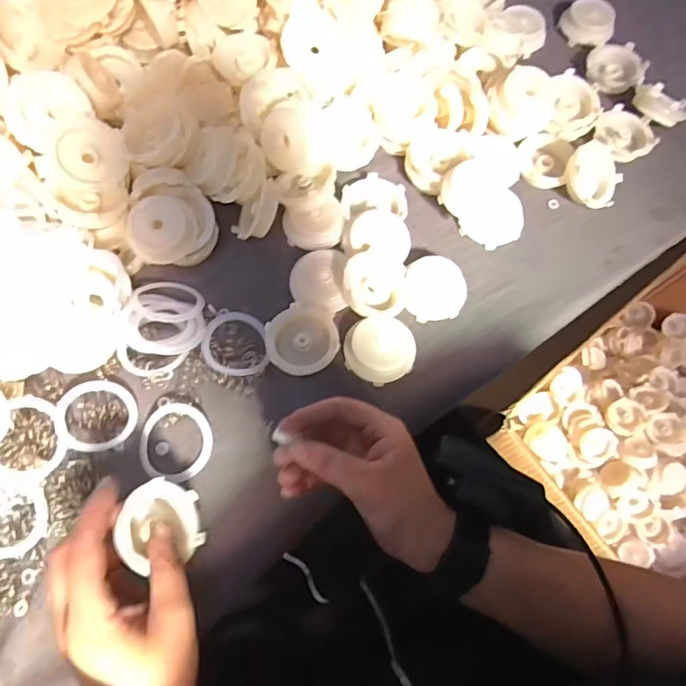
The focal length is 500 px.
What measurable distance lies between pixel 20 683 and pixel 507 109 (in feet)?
1.80

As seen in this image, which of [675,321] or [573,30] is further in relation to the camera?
[675,321]

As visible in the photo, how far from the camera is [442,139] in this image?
436 millimetres

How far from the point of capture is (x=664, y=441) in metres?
0.78

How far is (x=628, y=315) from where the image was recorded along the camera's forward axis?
99.2 centimetres

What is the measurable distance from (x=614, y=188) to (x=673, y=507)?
56.4 cm

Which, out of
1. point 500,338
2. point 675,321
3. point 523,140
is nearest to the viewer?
point 500,338

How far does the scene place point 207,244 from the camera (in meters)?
0.41

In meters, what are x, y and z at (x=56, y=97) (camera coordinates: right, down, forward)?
(-0.219, -0.188, 0.391)

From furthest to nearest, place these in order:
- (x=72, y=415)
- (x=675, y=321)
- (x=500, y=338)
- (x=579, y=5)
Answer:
(x=675, y=321), (x=579, y=5), (x=500, y=338), (x=72, y=415)

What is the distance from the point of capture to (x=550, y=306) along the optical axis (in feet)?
1.34

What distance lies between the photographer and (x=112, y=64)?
1.461 feet

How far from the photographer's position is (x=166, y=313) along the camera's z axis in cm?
39.0

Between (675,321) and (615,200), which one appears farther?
(675,321)

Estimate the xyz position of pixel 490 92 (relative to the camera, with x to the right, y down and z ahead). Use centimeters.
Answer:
(12.6, -21.3, 43.2)

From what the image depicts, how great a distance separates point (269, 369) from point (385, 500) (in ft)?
0.46

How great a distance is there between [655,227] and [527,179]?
11.6 cm

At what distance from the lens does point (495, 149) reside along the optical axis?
44.2 cm

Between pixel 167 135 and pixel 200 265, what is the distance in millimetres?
100

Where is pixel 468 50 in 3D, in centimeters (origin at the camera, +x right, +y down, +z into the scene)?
(11.1, -26.1, 45.2)

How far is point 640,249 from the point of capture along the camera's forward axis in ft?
1.41

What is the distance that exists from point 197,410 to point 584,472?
648 millimetres

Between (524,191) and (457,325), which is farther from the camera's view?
(524,191)
